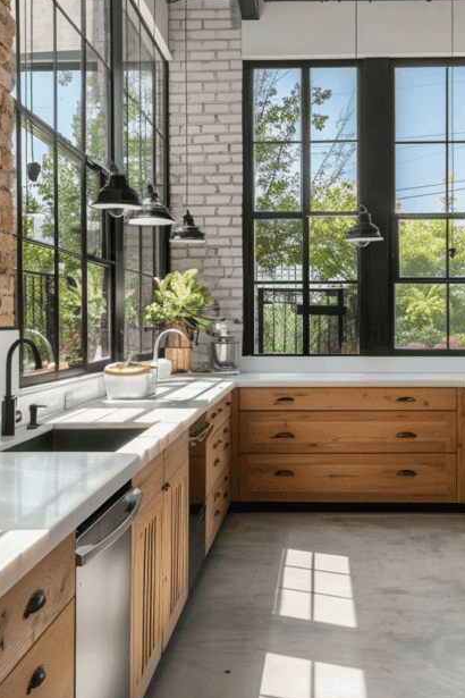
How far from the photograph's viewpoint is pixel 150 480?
95.4 inches

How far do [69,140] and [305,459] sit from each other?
8.08ft

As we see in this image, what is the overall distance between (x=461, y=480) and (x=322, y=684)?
2.53 metres

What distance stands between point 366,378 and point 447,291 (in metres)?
1.05

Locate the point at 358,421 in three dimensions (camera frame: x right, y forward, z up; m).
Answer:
(0.81, 4.88, -0.47)

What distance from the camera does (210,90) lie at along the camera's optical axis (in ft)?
18.5

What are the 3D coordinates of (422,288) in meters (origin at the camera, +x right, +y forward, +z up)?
(1.39, 5.47, 0.44)

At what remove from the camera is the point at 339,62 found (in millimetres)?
5519

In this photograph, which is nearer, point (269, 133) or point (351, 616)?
point (351, 616)

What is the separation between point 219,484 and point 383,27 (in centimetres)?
349

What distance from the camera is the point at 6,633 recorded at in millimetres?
1289

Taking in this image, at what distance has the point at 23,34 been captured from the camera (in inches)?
120

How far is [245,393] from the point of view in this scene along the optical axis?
4.93 m

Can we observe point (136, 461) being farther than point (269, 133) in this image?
No

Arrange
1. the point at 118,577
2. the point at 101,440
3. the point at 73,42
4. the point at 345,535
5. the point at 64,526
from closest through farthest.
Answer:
1. the point at 64,526
2. the point at 118,577
3. the point at 101,440
4. the point at 73,42
5. the point at 345,535

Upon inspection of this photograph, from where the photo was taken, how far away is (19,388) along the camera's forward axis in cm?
301

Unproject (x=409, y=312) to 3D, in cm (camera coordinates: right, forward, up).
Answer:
(130, 549, 27)

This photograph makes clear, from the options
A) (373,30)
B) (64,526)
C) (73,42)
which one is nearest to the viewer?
(64,526)

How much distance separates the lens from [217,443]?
415 cm

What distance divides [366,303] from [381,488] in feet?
4.50

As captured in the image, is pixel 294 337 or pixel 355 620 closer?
pixel 355 620

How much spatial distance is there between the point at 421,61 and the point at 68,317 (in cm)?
336

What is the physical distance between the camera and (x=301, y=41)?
5.49m
